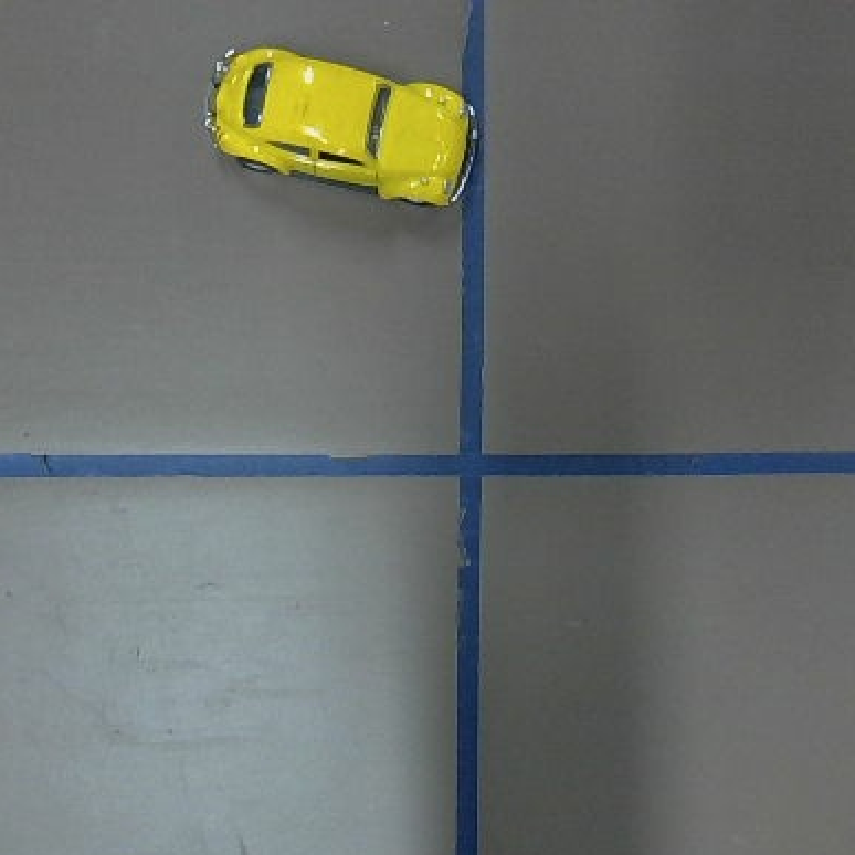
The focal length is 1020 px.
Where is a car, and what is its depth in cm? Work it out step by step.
Location: (286, 111)
Opposite edges: (208, 96), (473, 153)
Size in the image = √((473 - 208)² + (153 - 96)²) = 271 px
Physical size ≈ 11.5 cm
Depth = focal length · physical size / size in the image = 1020 · 11.5 / 271 = 43.3 cm
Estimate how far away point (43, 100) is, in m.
0.44
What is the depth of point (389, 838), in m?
0.48
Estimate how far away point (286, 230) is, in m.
0.45
